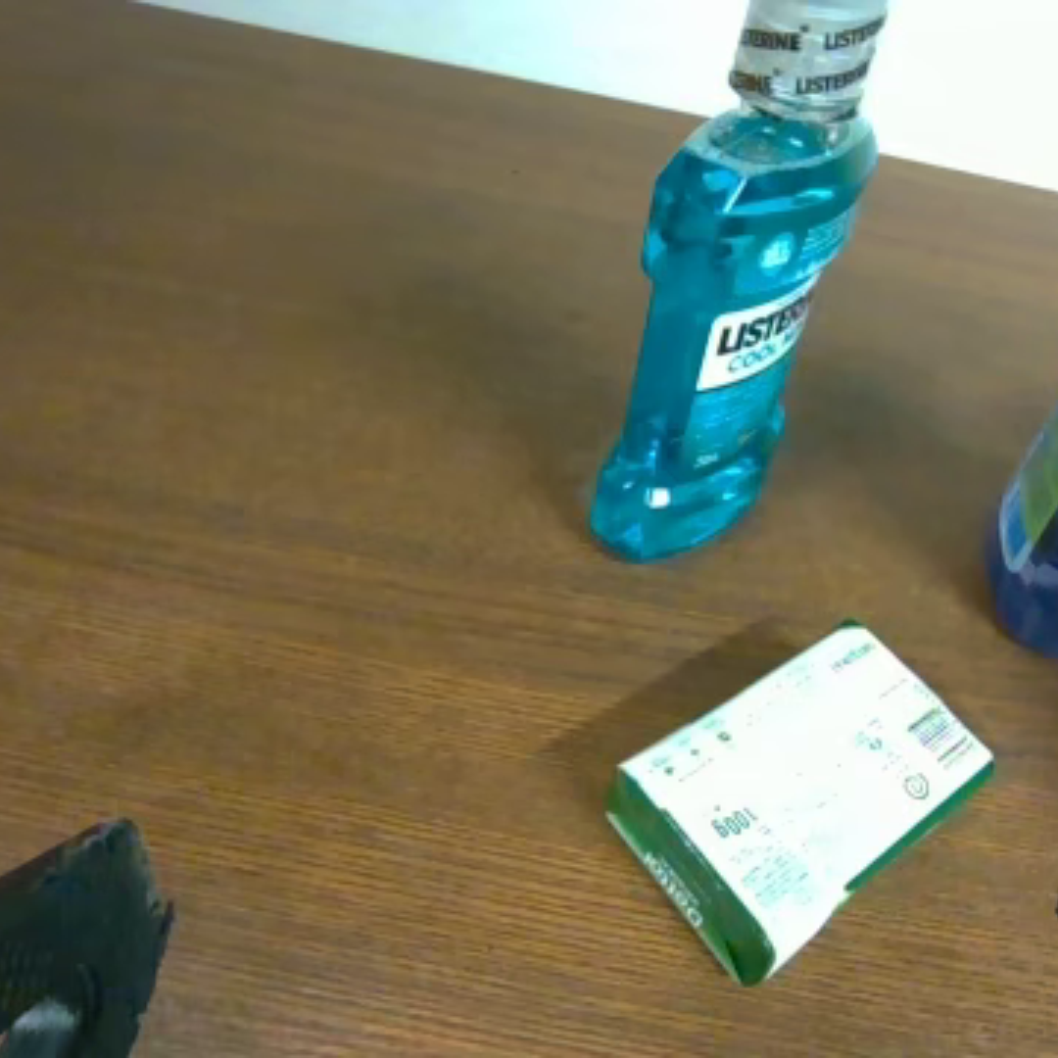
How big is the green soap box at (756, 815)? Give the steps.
Physical size ≈ 8.8 cm
Edge pixels: (668, 894), (913, 675)
Apparent size = √((913 − 668)² + (894 − 675)²) = 329 px
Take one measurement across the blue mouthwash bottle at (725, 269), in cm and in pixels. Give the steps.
Physical size ≈ 4.8 cm
Edge pixels: (645, 241), (809, 299)
Apparent size = √((809 − 645)² + (299 − 241)²) = 174 px
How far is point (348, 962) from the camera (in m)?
0.216
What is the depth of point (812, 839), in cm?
22.3
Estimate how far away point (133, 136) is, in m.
0.450
